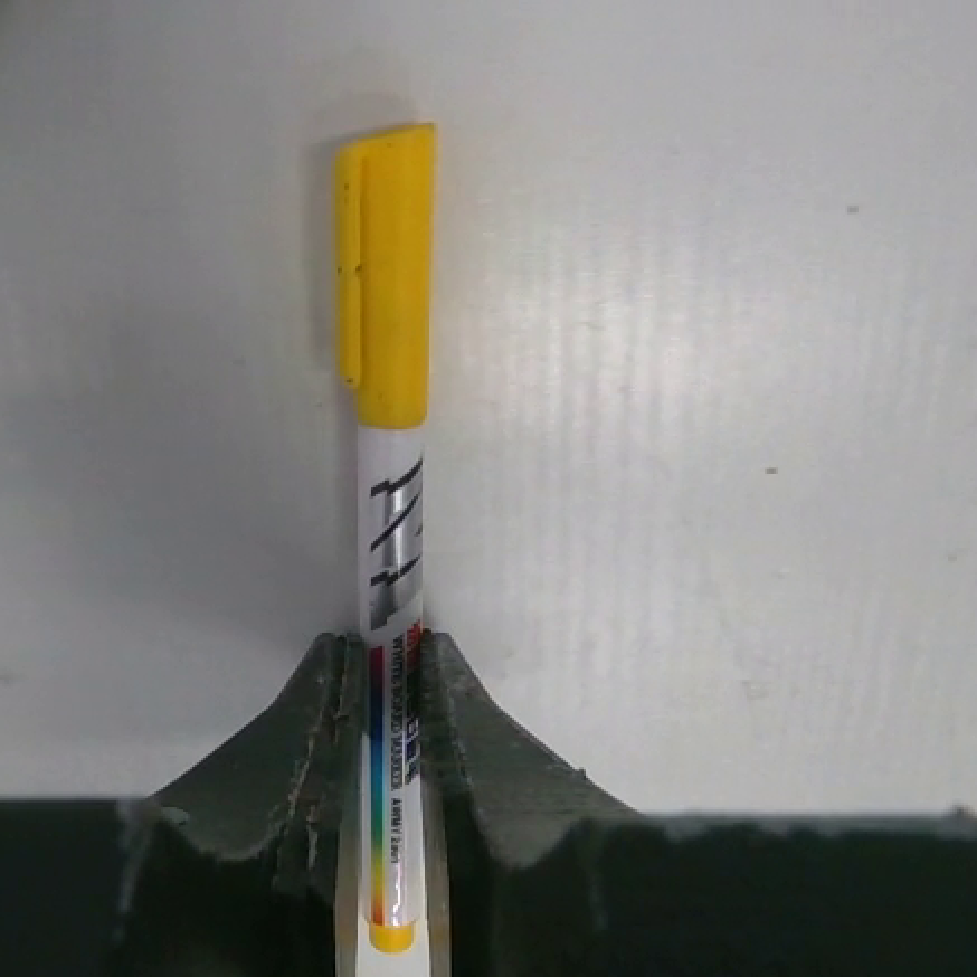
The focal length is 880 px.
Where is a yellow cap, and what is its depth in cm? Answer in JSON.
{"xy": [385, 168], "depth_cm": 11.6}
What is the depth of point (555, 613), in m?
0.153
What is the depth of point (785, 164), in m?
0.131
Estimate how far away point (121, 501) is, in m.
0.140
